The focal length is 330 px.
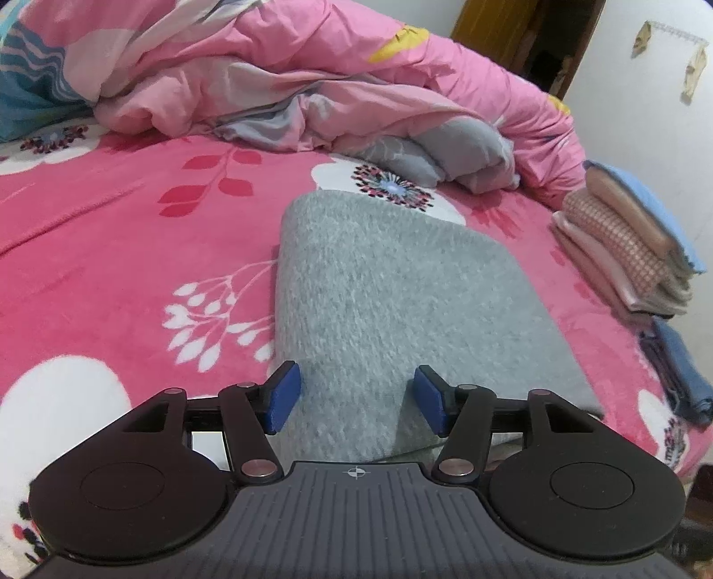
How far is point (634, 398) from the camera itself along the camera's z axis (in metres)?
0.300

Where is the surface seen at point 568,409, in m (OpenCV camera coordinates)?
(0.059, 0.033, 0.076)

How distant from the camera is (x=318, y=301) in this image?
19.4cm

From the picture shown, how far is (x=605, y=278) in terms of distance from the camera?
49.5 cm

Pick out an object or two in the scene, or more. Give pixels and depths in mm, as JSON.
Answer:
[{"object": "rumpled quilt", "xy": [312, 75], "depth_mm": 437}, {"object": "grey garment", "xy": [400, 285], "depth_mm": 223}, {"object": "bed", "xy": [112, 231], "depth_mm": 243}]

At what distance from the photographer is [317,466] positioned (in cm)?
6.0

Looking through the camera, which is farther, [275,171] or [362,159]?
[362,159]

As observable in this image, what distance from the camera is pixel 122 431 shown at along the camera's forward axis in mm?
61

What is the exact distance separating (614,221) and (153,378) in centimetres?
68.1

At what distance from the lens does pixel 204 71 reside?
0.360 meters

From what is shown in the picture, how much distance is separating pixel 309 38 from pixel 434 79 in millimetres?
269

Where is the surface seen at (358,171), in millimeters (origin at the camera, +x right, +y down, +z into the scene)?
(0, -192, 505)

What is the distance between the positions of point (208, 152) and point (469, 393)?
460 millimetres

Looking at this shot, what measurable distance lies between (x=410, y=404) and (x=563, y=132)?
879 millimetres

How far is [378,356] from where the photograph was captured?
17.4 centimetres

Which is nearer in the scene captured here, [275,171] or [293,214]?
[293,214]

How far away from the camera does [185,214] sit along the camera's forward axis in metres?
0.297

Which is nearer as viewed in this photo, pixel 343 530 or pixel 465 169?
pixel 343 530
